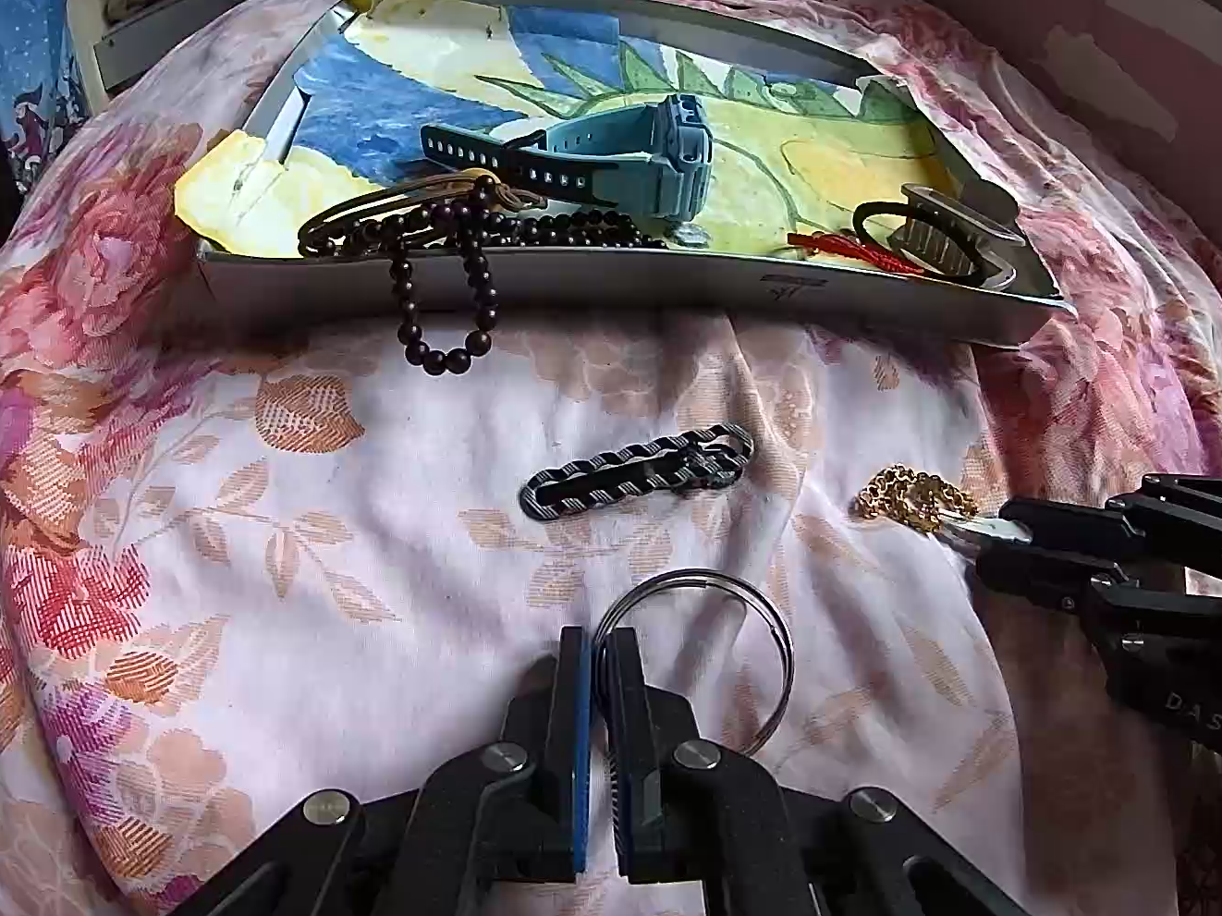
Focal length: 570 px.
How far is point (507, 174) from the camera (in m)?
0.173
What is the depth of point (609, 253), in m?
0.143
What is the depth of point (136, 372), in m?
0.149
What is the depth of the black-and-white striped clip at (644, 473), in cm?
14.5
